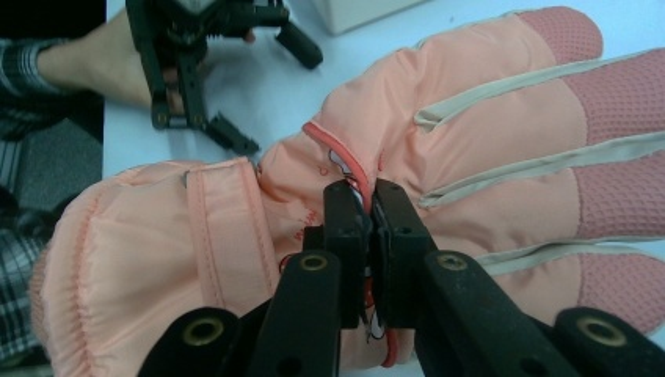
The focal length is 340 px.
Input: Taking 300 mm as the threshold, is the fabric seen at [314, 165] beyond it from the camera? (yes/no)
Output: No.
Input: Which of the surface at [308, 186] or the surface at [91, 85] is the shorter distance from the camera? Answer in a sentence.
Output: Comparing the surface at [308, 186] and the surface at [91, 85], the smaller distance from the camera belongs to the surface at [308, 186].
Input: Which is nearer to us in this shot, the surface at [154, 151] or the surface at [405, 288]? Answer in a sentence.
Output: Out of the surface at [154, 151] and the surface at [405, 288], closest to the camera is the surface at [405, 288].
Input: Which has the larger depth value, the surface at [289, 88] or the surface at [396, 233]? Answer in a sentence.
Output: Of the surface at [289, 88] and the surface at [396, 233], the one with the larger depth is the surface at [289, 88].
